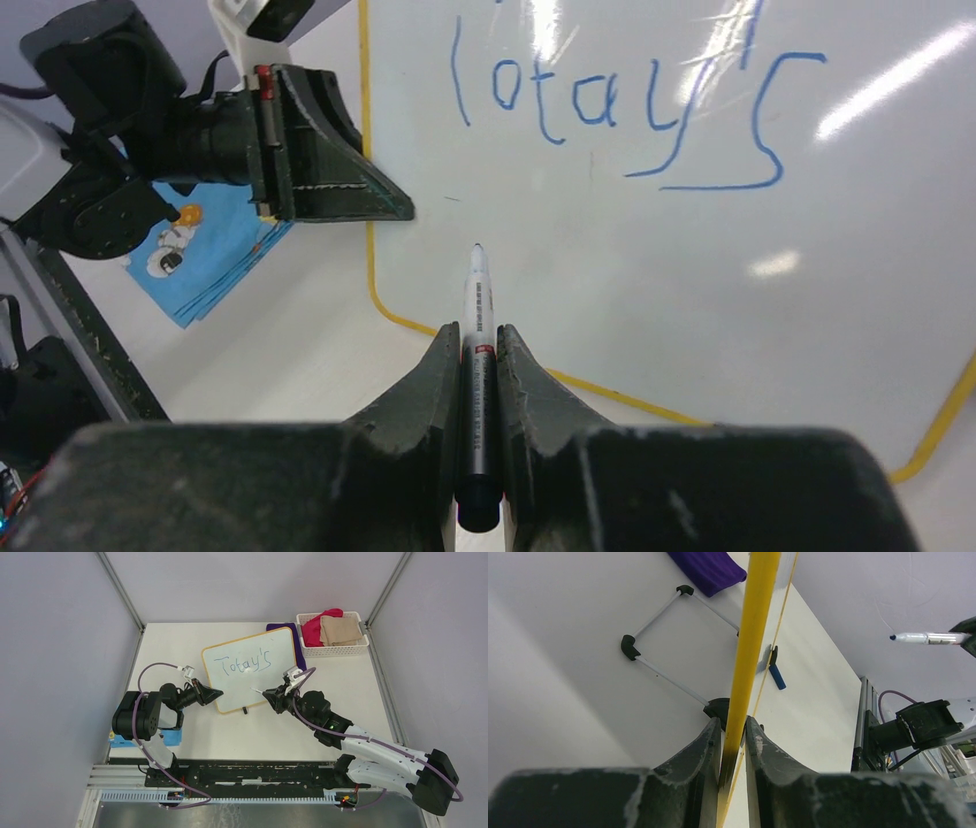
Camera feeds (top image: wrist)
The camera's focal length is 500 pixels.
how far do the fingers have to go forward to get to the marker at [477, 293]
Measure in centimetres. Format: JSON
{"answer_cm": 2.5}
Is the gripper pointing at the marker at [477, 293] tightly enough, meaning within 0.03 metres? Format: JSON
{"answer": true}
